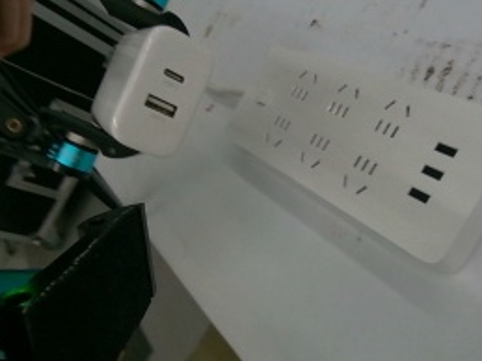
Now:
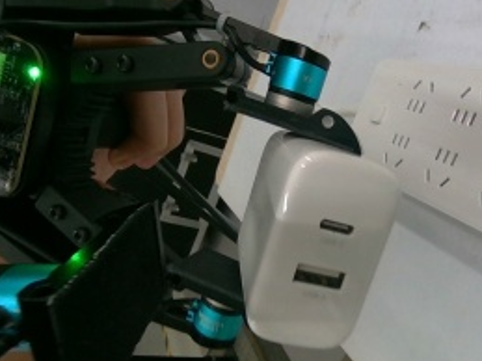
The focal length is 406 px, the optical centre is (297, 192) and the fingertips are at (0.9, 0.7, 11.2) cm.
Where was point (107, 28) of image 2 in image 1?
out of view
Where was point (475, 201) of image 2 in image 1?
[338, 183]
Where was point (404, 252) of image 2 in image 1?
[274, 226]
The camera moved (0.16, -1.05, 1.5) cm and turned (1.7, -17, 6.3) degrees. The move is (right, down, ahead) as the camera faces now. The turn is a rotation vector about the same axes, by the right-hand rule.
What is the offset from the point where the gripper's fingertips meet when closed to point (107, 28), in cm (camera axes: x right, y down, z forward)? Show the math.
In image 1: out of view, so can't triangulate
Depth by eye ≈ 10.5 cm
Right of the camera = (x - centre x) * depth / focal length = (107 - 297) * 10.5 / 406 = -4.9 cm
Down from the camera = (y - centre y) * depth / focal length = (28 - 192) * 10.5 / 406 = -4.2 cm
Offset = (right, down, depth) - fingertips = (-4.9, -4.2, 10.5) - (0.9, 0.7, 11.2) = (-5.8, -4.9, -0.7) cm
Between the fingers? no
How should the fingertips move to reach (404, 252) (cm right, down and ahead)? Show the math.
In image 1: (274, 226)
Lens distortion: small
Corrected for the turn = (274, 226) rotated by (-1.7, 17, -6.3) degrees = (401, 235)
Shift in y = 235 - 252 = -17 px
Pixels from centre = 235 - 192 = 43 px
Depth = (focal length * move down - pixels from centre * move ahead) / shift = (406 * (-1.05) - 43 * 1.5) / (-17) = (-426.3 - 64.5) / (-17) = -490.8 / (-17) = 28.9 cm
Right of the camera = (x - centre x) * depth / focal length = (404 - 297) * 28.9 / 406 = 7.6 cm
Down from the camera = (y - centre y) * depth / focal length = (252 - 192) * 28.9 / 406 = 4.3 cm
Offset = (right, down, depth) - fingertips = (7.6, 4.3, 28.9) - (0.9, 0.7, 11.2) = (6.7, 3.6, 17.7) cm
Between the fingers? no
